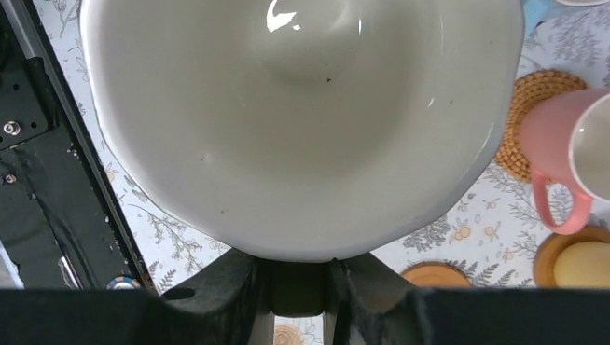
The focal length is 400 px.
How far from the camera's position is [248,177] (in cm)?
9.5

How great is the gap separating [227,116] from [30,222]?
16.64 inches

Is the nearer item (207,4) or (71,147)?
(207,4)

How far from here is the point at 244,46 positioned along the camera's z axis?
0.331 ft

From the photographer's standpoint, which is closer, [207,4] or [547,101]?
[207,4]

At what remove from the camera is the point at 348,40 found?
0.10 metres

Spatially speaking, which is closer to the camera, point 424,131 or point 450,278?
point 424,131

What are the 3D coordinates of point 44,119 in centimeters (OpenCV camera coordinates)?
(-25.8, -5.2, 39.3)

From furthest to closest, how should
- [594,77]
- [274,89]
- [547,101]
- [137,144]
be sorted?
[594,77]
[547,101]
[274,89]
[137,144]

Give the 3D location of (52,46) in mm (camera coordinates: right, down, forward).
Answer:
(-248, -124, 388)

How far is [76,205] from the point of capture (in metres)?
0.41

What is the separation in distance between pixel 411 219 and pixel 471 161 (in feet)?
0.06

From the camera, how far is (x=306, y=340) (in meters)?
0.43

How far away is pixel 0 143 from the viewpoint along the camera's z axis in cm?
40.1

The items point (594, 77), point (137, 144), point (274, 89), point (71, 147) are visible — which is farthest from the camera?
point (71, 147)

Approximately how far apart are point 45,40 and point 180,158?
0.40 metres

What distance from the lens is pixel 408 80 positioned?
94 mm

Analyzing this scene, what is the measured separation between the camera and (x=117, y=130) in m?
0.08

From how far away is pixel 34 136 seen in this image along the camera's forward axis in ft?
1.32

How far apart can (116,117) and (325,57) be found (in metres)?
0.05

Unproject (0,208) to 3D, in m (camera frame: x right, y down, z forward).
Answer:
(-0.319, 0.038, 0.416)

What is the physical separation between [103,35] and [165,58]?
0.01 metres
